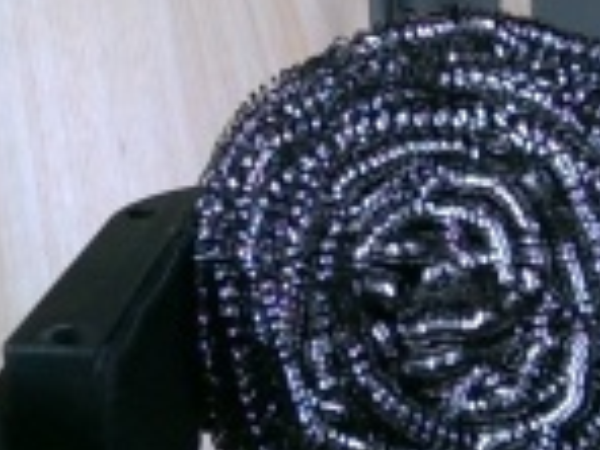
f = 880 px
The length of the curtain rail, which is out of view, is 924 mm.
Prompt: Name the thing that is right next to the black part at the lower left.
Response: The shiny metal scourer

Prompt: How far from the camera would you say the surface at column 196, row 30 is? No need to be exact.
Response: 22 centimetres

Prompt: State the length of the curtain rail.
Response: 924 mm

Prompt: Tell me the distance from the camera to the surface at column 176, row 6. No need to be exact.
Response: 22 centimetres

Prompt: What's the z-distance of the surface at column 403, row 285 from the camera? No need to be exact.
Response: 7 centimetres

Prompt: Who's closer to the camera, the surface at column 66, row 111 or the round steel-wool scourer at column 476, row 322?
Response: the round steel-wool scourer at column 476, row 322

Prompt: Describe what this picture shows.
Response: A shiny, coiled metallic scourer fills the right side of the view, with a black gripper-like part at the lower left and a pale wood-look surface behind.

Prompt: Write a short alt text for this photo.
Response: Close-up of a coiled metal scourer beside a black plastic-looking part.

